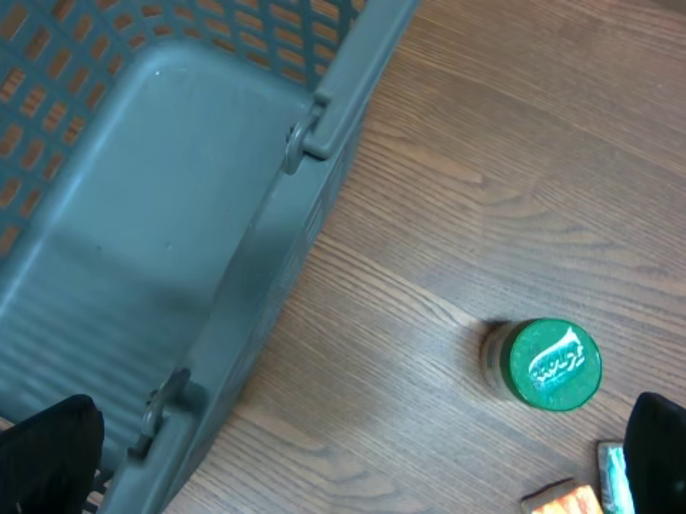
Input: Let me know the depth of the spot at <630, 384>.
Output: 398 millimeters.
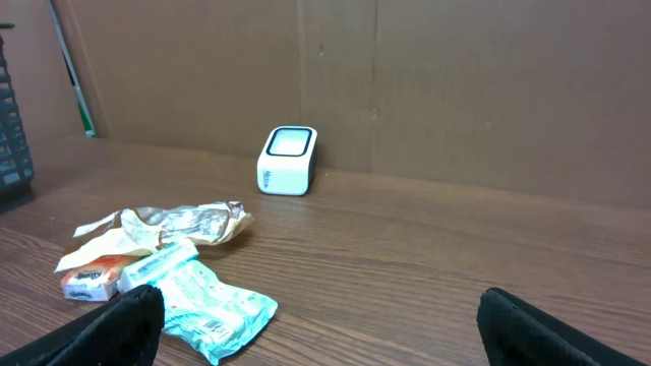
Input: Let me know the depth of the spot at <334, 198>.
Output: 555 millimeters.
